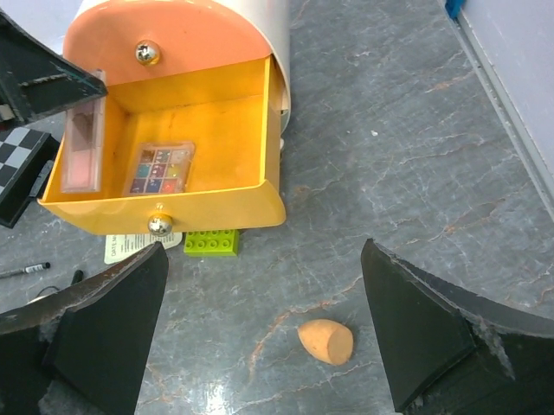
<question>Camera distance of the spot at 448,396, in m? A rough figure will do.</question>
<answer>0.08 m.</answer>
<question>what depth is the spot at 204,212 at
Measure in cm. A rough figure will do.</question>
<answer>34 cm.</answer>
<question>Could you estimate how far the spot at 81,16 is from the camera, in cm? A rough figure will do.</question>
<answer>32 cm.</answer>
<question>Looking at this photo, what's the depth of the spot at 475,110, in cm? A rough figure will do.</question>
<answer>48 cm.</answer>
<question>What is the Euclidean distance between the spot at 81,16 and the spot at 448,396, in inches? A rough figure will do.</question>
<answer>15 in.</answer>
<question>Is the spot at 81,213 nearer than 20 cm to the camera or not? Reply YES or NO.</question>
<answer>NO.</answer>
